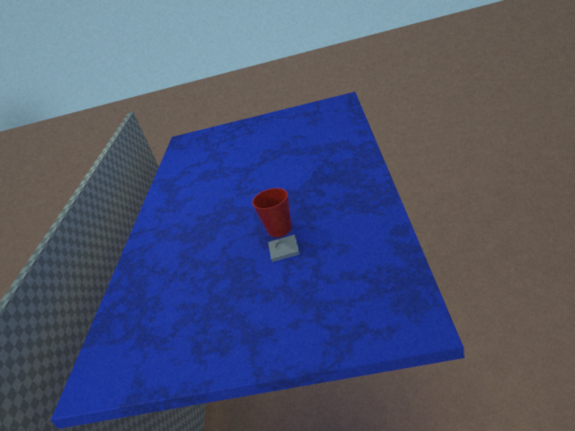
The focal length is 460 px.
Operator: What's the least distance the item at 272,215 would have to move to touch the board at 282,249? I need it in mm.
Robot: 17 mm.
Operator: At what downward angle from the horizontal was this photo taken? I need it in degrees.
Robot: 34 deg.
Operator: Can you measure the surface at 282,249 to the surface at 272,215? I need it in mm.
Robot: 77 mm.
